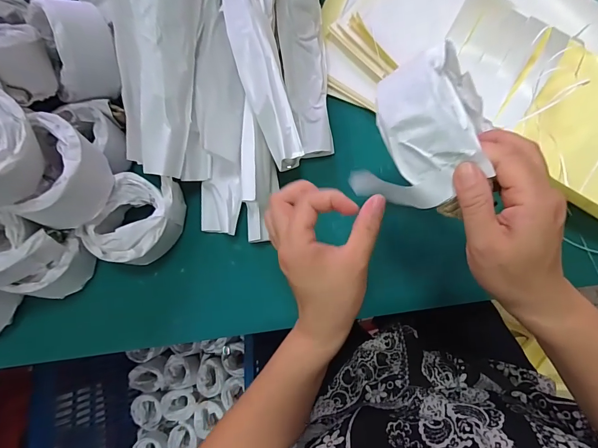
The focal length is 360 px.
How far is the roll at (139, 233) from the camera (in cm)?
39.1
